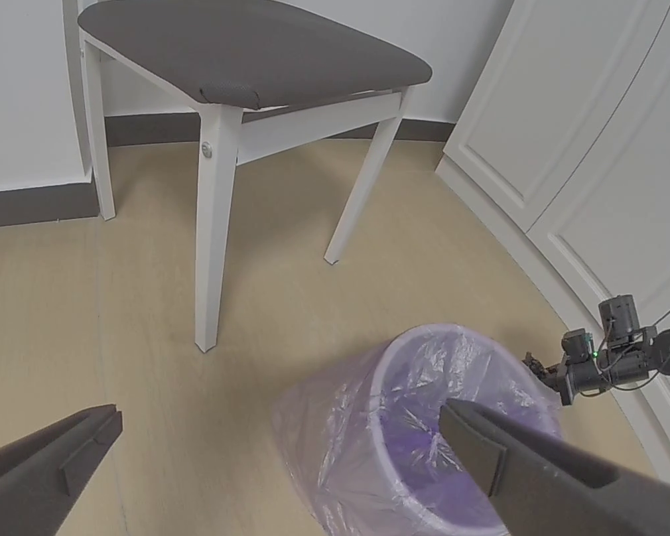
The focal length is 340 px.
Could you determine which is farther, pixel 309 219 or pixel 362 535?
pixel 309 219

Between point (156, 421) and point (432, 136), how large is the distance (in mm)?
1346

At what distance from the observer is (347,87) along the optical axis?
300 mm

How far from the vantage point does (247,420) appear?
47.9 centimetres

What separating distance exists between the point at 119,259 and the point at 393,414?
537 millimetres

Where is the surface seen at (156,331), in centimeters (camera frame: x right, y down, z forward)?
(-28.8, 10.9, 51.0)

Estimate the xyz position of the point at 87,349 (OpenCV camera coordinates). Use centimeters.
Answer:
(-37.9, 13.6, 44.6)

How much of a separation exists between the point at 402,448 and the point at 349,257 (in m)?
0.455

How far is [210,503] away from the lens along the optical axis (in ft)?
1.274

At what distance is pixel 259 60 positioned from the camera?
25.7cm

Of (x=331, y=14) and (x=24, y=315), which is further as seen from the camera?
(x=331, y=14)

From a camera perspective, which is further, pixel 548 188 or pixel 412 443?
pixel 548 188

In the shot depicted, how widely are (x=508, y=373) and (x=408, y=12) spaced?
39.09 inches

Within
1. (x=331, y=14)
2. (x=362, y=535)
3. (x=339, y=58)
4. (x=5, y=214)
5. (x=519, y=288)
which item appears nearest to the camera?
(x=362, y=535)

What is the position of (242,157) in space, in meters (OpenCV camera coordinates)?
(-0.081, -0.099, 0.291)

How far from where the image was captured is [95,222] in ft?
1.951

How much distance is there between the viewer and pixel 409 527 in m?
0.252

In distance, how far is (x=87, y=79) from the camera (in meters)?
0.387

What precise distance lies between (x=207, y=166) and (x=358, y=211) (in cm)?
40.0

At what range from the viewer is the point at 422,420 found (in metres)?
0.417

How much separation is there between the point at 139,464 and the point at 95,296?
29.4cm

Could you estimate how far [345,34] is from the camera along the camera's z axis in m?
0.421

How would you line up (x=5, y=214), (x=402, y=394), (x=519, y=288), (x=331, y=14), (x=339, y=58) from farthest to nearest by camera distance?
(x=519, y=288) → (x=331, y=14) → (x=5, y=214) → (x=402, y=394) → (x=339, y=58)
